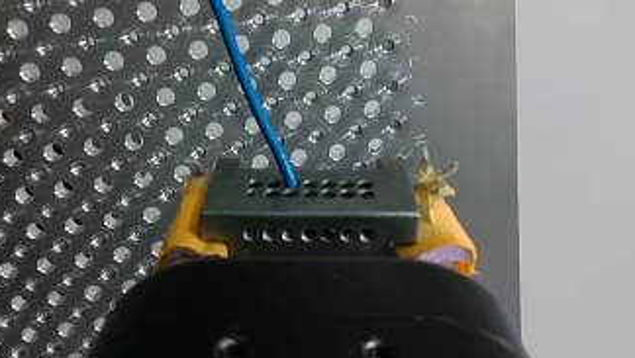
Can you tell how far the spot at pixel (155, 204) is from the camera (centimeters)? 31.0 centimeters
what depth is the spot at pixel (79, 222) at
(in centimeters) 30.9 centimeters
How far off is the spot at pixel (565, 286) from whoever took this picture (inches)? 14.8 inches
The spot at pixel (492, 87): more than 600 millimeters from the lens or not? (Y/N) N
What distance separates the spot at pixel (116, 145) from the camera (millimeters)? 299 millimeters
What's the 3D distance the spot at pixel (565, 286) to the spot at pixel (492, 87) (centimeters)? 14.4 centimeters
